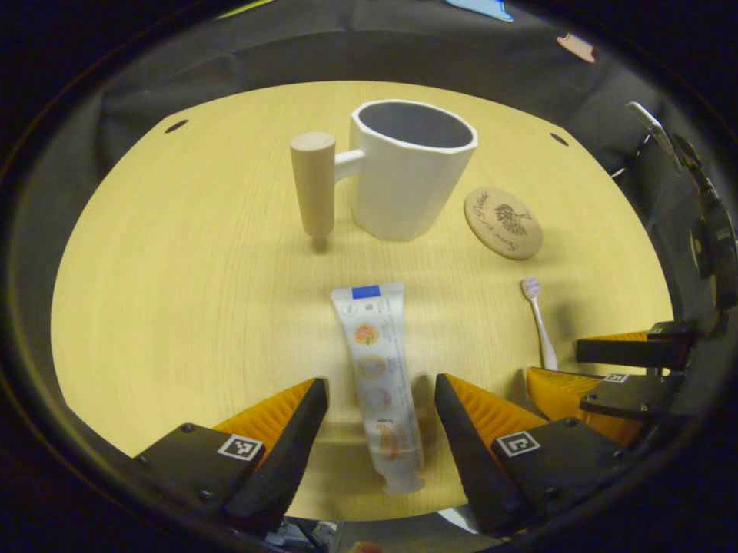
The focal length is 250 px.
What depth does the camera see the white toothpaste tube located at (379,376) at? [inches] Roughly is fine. 6 inches
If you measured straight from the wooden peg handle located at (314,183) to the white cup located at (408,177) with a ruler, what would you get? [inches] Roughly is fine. 2 inches
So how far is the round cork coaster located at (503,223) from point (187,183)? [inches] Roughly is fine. 16 inches
